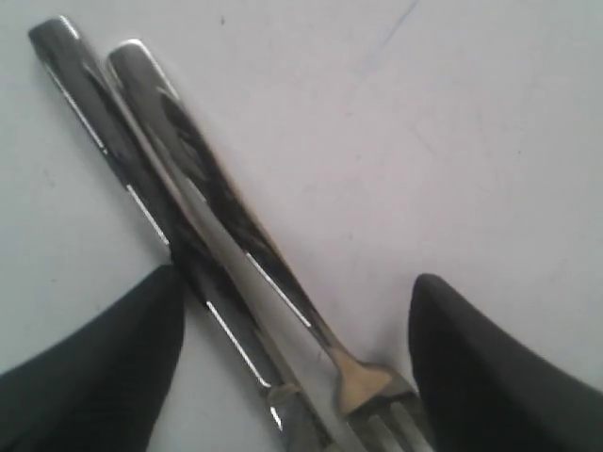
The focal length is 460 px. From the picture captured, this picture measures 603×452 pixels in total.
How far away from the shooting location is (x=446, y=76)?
0.133m

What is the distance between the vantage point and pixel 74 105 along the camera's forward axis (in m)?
0.112

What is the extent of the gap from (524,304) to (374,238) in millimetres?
57

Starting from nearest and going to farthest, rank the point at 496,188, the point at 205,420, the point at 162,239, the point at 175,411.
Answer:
the point at 175,411
the point at 205,420
the point at 162,239
the point at 496,188

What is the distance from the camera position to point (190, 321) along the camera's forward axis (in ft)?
0.412

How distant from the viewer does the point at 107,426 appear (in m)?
0.066

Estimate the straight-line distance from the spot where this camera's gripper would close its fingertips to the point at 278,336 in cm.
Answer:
1.5

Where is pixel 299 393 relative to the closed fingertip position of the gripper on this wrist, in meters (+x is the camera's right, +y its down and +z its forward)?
(-0.002, 0.021, 0.016)

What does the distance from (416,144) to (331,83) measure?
31 mm

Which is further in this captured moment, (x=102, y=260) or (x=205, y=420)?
(x=102, y=260)

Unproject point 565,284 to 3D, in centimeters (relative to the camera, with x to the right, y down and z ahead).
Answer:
(8.7, 2.6, 15.4)

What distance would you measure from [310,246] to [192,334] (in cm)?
4.8

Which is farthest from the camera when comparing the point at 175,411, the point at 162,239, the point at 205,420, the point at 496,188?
the point at 496,188

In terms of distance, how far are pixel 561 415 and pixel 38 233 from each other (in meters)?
0.122

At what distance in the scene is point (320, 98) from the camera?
0.129 metres

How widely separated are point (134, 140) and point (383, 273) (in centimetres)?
8.1

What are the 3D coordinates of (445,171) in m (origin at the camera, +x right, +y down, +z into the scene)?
(0.043, -0.010, 0.139)

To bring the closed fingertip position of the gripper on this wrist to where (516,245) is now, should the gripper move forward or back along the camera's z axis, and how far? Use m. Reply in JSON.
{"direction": "forward", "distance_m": 0.028}

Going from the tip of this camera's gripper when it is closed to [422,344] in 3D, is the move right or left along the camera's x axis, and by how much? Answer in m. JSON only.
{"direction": "right", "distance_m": 0.022}

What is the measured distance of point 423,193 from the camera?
139 mm

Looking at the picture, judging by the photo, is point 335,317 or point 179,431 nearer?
point 179,431

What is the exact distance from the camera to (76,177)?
0.399 feet

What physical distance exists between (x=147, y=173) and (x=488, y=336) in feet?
0.283

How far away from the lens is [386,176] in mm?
136

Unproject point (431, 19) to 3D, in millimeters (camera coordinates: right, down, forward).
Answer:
(36, -52, 130)

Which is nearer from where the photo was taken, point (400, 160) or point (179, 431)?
point (179, 431)

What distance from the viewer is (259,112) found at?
12.7cm
